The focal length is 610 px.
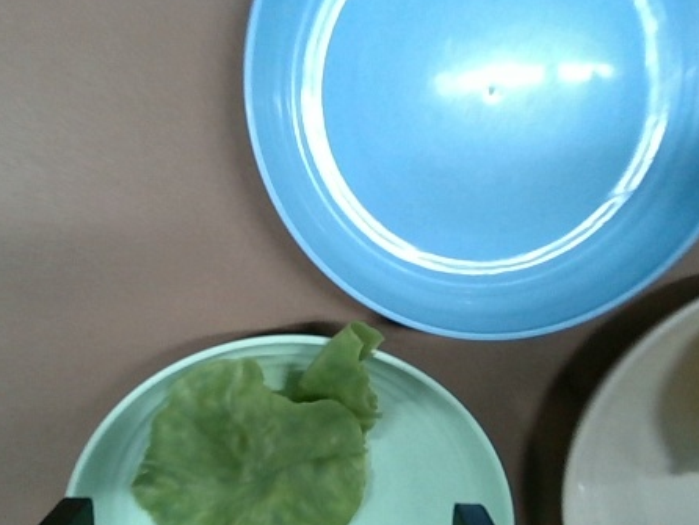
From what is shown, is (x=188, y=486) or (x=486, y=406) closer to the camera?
(x=188, y=486)

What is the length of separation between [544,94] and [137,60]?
17.0cm

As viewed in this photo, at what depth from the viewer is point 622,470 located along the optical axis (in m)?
0.293

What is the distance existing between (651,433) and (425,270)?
14.0 cm

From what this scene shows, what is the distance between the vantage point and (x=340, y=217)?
25.3 centimetres

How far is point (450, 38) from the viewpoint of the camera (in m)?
0.257

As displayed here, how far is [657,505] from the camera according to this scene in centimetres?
30.1

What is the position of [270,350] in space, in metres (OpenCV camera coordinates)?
(-0.034, 0.038, 0.257)

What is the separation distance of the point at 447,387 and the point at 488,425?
2.9 centimetres

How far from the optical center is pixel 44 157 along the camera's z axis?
9.87 inches

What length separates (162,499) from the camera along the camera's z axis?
0.267 meters

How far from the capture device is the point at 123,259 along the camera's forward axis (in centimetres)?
26.1

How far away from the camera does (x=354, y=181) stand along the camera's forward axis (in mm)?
258

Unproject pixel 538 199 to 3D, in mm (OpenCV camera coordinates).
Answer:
(82, -27, 271)

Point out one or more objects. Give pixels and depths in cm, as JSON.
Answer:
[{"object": "ruffled green lettuce", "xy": [251, 469], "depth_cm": 26.5}]

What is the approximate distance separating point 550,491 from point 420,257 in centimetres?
13.9

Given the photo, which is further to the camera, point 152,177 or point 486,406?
point 486,406
